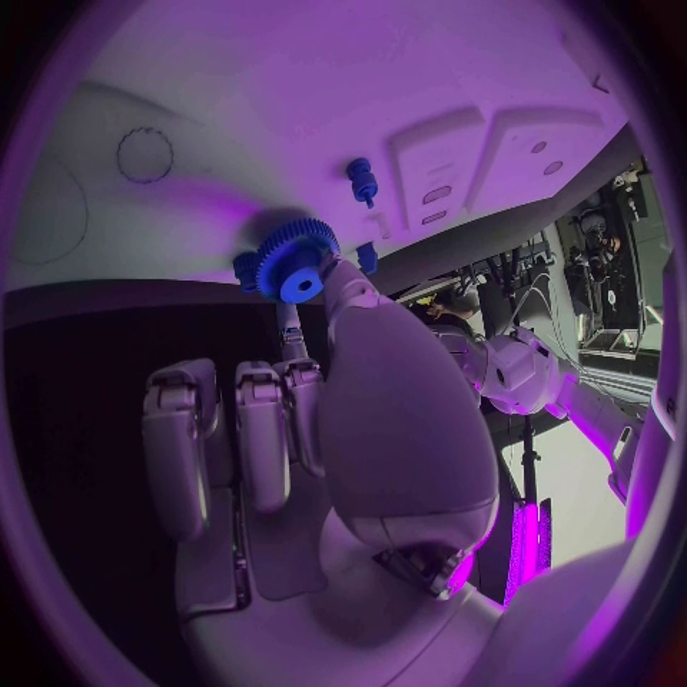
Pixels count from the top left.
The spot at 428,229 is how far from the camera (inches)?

about 7.1 inches

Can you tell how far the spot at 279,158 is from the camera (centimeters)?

about 7.1 centimeters

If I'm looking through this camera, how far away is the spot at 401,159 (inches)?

about 3.2 inches

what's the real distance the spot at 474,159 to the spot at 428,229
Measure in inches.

about 3.8 inches

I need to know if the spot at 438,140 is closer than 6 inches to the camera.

yes

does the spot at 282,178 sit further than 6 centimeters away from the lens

yes

